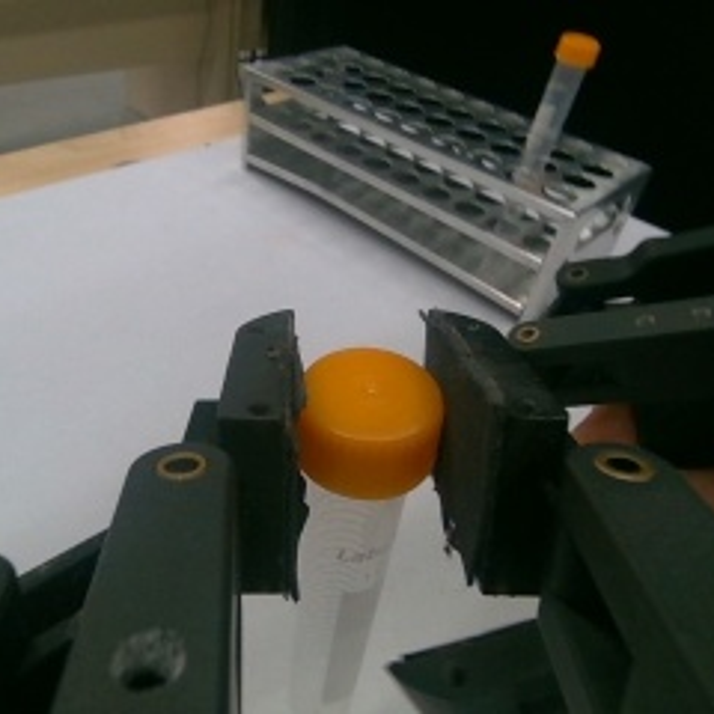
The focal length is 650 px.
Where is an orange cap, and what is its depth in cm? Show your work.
Position in the image: (370, 420)
Edge pixels: (357, 498), (382, 351)
Apparent size = √((382 - 357)² + (498 - 351)²) = 149 px
True size ≈ 2.2 cm
Depth = focal length · true size / apparent size = 650 · 2.2 / 149 = 9.6 cm
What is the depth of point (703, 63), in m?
0.79
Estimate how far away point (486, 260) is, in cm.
37.8
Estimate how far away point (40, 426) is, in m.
0.28
